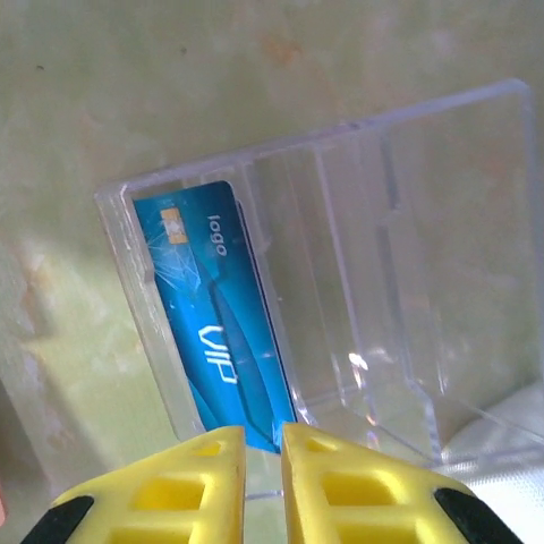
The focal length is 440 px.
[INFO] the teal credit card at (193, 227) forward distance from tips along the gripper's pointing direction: 0.053m
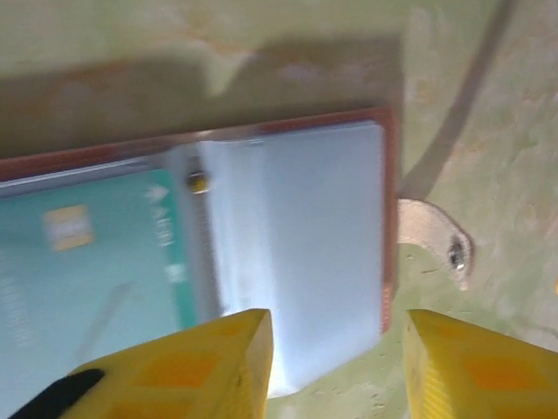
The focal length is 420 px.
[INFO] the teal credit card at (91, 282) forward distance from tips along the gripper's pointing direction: 0.012m
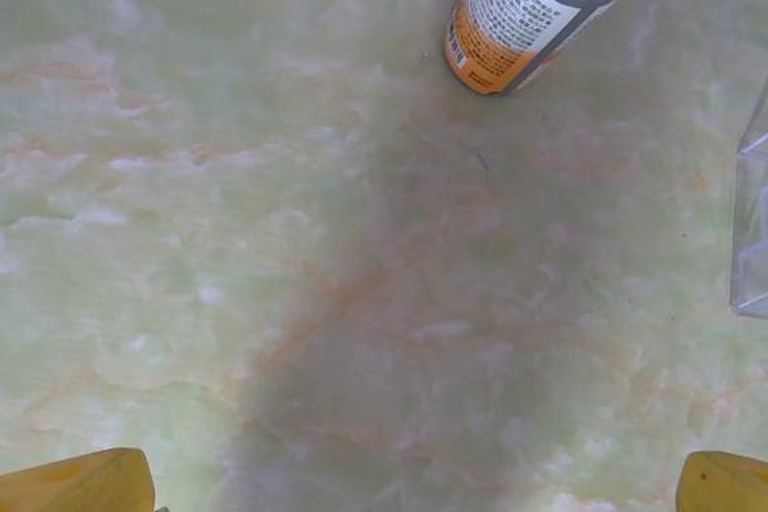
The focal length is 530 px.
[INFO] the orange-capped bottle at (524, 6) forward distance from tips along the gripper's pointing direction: 0.156m
